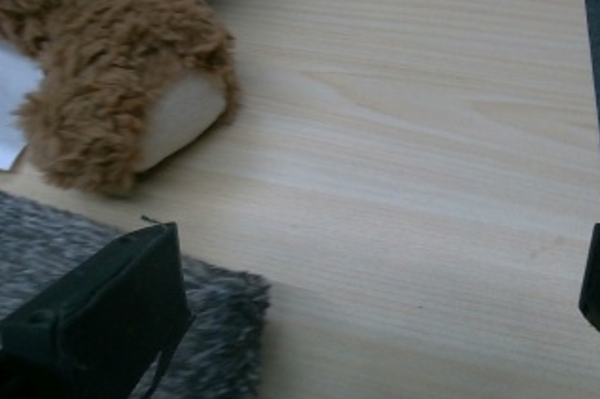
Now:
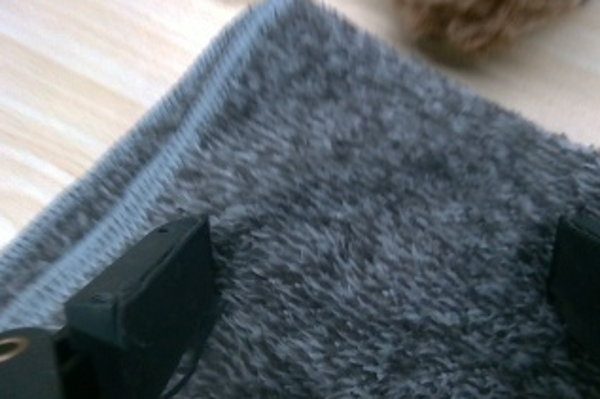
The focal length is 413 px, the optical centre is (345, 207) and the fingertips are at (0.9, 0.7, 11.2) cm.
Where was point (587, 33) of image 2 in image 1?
[234, 147]
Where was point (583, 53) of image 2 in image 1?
[228, 163]
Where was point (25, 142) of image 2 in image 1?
out of view
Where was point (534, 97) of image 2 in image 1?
[181, 205]
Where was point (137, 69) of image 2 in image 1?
out of view
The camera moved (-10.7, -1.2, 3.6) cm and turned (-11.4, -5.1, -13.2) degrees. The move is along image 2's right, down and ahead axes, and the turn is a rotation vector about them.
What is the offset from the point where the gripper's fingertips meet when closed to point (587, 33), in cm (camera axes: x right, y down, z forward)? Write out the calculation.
Match in image 1: (234, 147)
Lens distortion: small
Without the rotation = (234, 147) rotated by (11.4, 5.1, 13.2) degrees = (294, 41)
Disparity in x = 294 - 587 = -293 px
Pixels from centre = 294 - 345 = -51 px
Depth = (focal length * move right - pixels from centre * move ahead) / disparity = (413 * (-10.7) - (-51) * 3.6) / (-293) = (-4419.1 - (-183.6)) / (-293) = -4235.5 / (-293) = 14.5 cm
Right of the camera = (x - centre x) * depth / focal length = (587 - 345) * 14.5 / 413 = 8.5 cm
Down from the camera = (y - centre y) * depth / focal length = (33 - 207) * 14.5 / 413 = -6.1 cm
Offset = (right, down, depth) - fingertips = (8.5, -6.1, 14.5) - (0.9, 0.7, 11.2) = (7.6, -6.8, 3.3) cm
Would the fingertips close on that exact spot? no
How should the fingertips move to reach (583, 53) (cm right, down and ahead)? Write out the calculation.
Match in image 1: (228, 163)
Lens distortion: small
Without the rotation = (228, 163) rotated by (11.4, 5.1, 13.2) degrees = (285, 57)
Disparity in x = 285 - 583 = -298 px
Pixels from centre = 285 - 345 = -60 px
Depth = (focal length * move right - pixels from centre * move ahead) / disparity = (413 * (-10.7) - (-60) * 3.6) / (-298) = (-4419.1 - (-216)) / (-298) = -4203.1 / (-298) = 14.1 cm
Right of the camera = (x - centre x) * depth / focal length = (583 - 345) * 14.1 / 413 = 8.1 cm
Down from the camera = (y - centre y) * depth / focal length = (53 - 207) * 14.1 / 413 = -5.3 cm
Offset = (right, down, depth) - fingertips = (8.1, -5.3, 14.1) - (0.9, 0.7, 11.2) = (7.2, -6.0, 2.9) cm
Would the fingertips close on that exact spot? no
